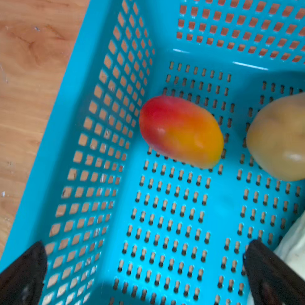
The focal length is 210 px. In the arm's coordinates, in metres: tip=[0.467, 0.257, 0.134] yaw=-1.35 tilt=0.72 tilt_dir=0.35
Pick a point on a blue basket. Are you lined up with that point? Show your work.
Blue basket: pixel (101, 133)
Where the gripper would land if lowered straight down: (157, 217)
Error right in the picture ≈ -0.037 m
Error up in the picture ≈ 0.064 m
Picture right, in the arm's axes = (cos(yaw), sin(yaw)) = (cos(-1.35), sin(-1.35)) = (0.219, -0.976)
Picture up, in the arm's axes = (-sin(yaw), cos(yaw)) = (0.976, 0.219)
Move = error right × picture right + error up × picture up = -0.037 × (0.219, -0.976) + 0.064 × (0.976, 0.219) = (0.054, 0.050) m
Target = tip + move = (0.467, 0.257) + (0.054, 0.050) = (0.521, 0.307) m
Length of the move = √(0.054² + 0.050²) = 0.074 m
Lined up (within 0.02 m)? 0.074 ≥ 0.02, so no
